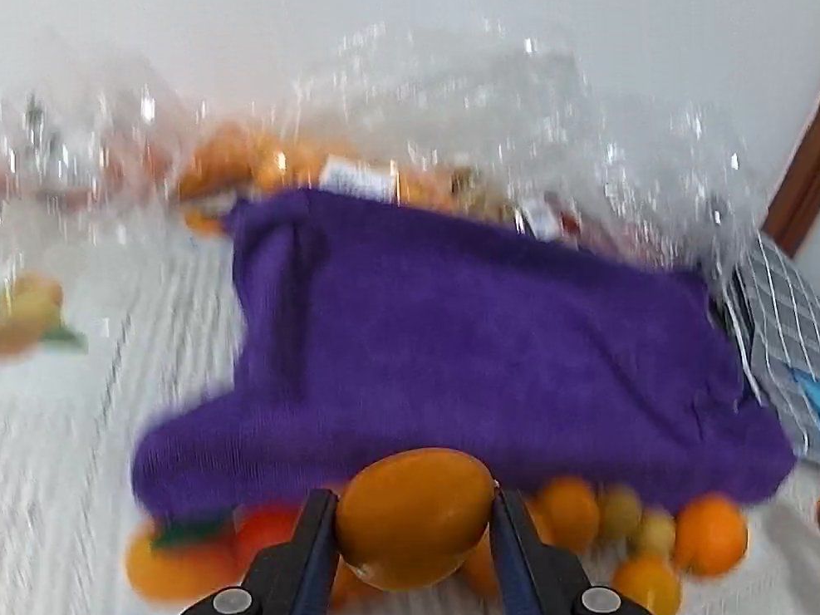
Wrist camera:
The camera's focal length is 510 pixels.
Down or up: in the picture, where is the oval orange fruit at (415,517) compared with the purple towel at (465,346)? Down
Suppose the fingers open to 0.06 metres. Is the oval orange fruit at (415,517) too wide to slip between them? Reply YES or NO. NO
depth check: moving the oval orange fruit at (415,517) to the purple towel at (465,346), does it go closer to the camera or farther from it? Farther
